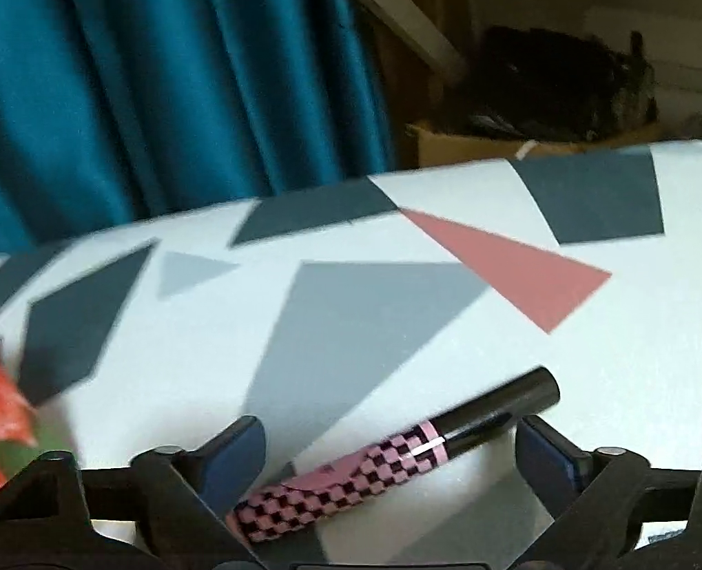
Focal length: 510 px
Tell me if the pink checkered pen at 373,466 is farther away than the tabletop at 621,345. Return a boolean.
False
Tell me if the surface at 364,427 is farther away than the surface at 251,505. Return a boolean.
True
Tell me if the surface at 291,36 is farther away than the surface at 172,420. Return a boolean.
True
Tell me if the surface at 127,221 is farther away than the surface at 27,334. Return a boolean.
True
